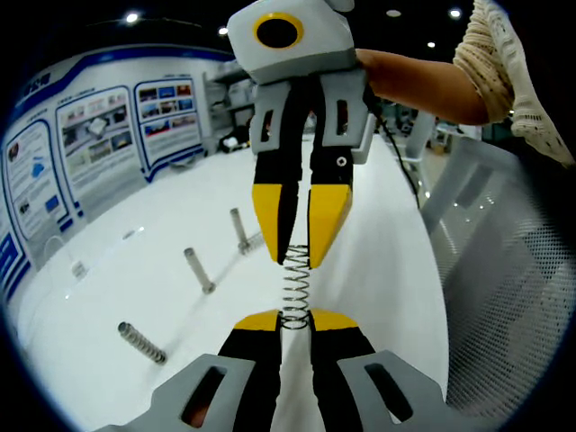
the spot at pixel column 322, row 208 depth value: 0.09 meters.
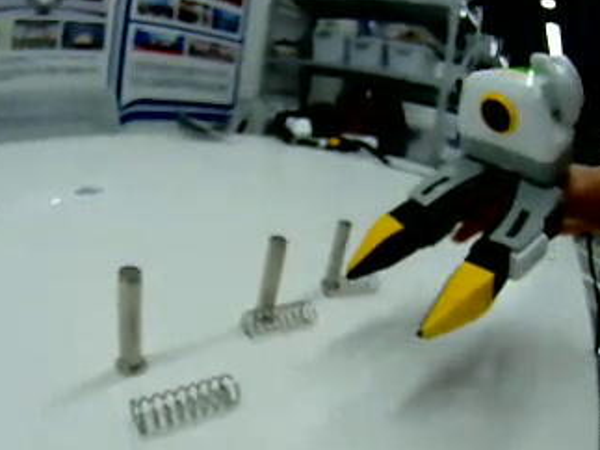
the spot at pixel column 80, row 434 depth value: 0.13 meters.
